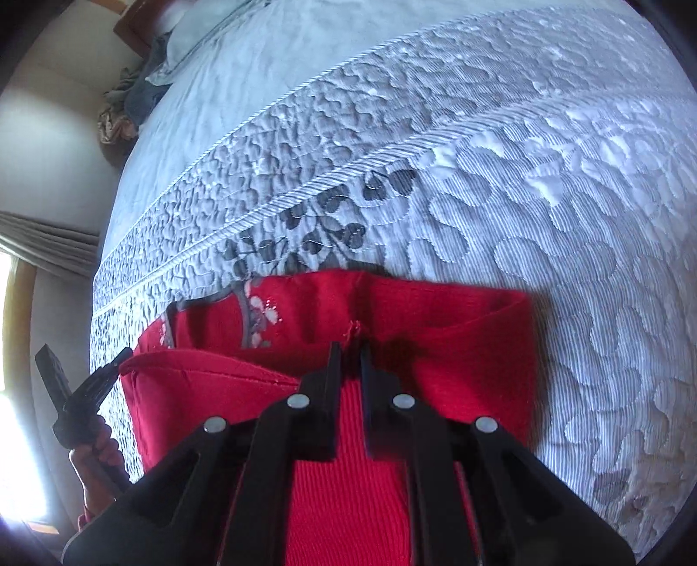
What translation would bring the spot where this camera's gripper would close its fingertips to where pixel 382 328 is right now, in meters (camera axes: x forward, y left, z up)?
(0.016, -0.017, 0.014)

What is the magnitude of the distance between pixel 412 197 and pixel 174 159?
1.579 feet

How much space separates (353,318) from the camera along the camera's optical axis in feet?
0.503

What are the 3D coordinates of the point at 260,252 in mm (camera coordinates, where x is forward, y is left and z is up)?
(219, 76, 29)

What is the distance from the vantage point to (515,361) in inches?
3.83

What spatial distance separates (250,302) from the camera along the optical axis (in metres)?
0.205

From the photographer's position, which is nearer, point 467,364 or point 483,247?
point 467,364

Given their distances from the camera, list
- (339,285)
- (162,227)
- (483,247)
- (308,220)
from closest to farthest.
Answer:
(483,247) → (339,285) → (308,220) → (162,227)

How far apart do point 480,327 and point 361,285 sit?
73mm

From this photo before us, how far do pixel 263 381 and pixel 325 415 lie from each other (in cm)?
8.3

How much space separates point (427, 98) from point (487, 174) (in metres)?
0.085

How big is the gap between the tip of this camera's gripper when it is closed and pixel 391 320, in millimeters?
32

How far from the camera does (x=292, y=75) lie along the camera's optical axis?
258mm

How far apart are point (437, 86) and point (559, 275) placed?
16.2 centimetres

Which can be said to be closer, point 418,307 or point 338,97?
point 418,307

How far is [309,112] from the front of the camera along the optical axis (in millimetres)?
223

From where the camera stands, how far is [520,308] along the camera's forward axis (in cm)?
10.4

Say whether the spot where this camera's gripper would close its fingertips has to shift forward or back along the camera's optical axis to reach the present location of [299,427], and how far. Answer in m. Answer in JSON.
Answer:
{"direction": "back", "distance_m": 0.060}

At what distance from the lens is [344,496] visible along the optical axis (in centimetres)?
11.0

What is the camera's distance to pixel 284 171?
22.4 centimetres

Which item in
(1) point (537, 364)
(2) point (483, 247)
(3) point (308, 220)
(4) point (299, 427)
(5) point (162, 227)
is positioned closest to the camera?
(4) point (299, 427)

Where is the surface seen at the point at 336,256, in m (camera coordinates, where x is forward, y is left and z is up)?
(0.177, 0.009, 0.020)

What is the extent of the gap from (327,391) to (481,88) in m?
0.211

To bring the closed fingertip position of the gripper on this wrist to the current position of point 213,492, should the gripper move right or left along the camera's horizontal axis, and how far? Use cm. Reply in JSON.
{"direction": "left", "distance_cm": 3.3}

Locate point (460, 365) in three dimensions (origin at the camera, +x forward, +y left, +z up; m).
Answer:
(0.104, -0.048, -0.034)

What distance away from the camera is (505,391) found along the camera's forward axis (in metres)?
0.095
